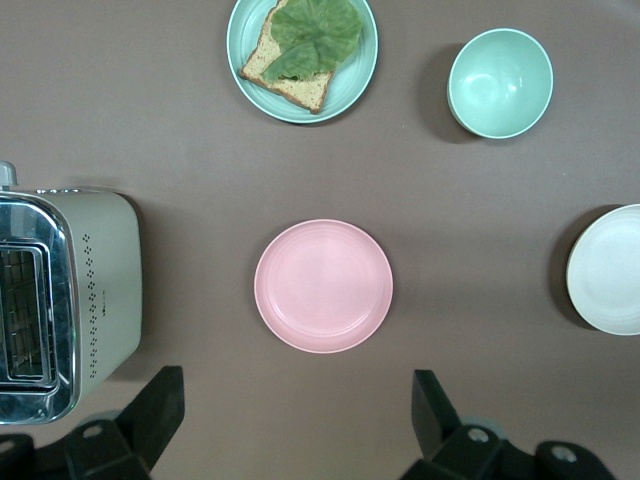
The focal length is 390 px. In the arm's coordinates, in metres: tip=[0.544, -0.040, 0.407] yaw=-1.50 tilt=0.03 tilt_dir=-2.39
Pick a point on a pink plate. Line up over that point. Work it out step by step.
Pink plate: pixel (323, 285)
Going straight down, the gripper lands at: (310, 254)
Gap right in the image ≈ 0.018 m
Gap up in the image ≈ -0.047 m
Image right, in the arm's axes = (cos(yaw), sin(yaw)) = (cos(-1.50), sin(-1.50)) = (0.071, -0.997)
Image up, in the arm's axes = (-sin(yaw), cos(yaw)) = (0.997, 0.071)
Move = gap right × image right + gap up × image up = 0.018 × (0.071, -0.997) + (-0.047) × (0.997, 0.071) = (-0.046, -0.021) m
Target = tip + move = (0.544, -0.040) + (-0.046, -0.021) = (0.498, -0.061) m
Length of the move = √((-0.046)² + (-0.021)²) = 0.051 m
Lined up to begin with (within 0.02 m)? 0.051 ≥ 0.02, so no
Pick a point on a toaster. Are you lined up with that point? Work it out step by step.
Toaster: pixel (70, 240)
Going straight down, the gripper lands at: (310, 254)
Gap right in the image ≈ -0.246 m
Gap up in the image ≈ 0.043 m
Image right, in the arm's axes = (cos(yaw), sin(yaw)) = (cos(-1.50), sin(-1.50)) = (0.071, -0.997)
Image up, in the arm's axes = (-sin(yaw), cos(yaw)) = (0.997, 0.071)
Move = gap right × image right + gap up × image up = -0.246 × (0.071, -0.997) + 0.043 × (0.997, 0.071) = (0.025, 0.248) m
Target = tip + move = (0.544, -0.040) + (0.025, 0.248) = (0.569, 0.208) m
Length of the move = √(0.025² + 0.248²) = 0.249 m
Lined up (within 0.02 m)? 0.249 ≥ 0.02, so no
